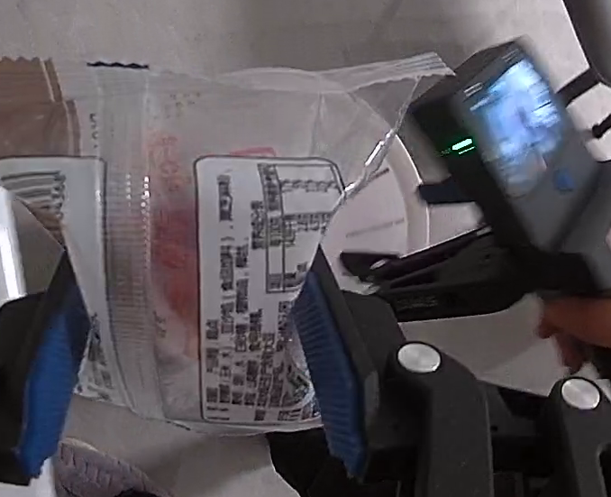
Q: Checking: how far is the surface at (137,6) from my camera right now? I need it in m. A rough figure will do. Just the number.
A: 0.94
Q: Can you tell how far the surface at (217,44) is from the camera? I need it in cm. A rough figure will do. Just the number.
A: 98
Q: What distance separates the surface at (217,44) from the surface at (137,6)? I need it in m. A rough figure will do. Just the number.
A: 0.17
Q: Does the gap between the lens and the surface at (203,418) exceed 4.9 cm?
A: yes
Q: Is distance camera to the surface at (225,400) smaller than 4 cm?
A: no
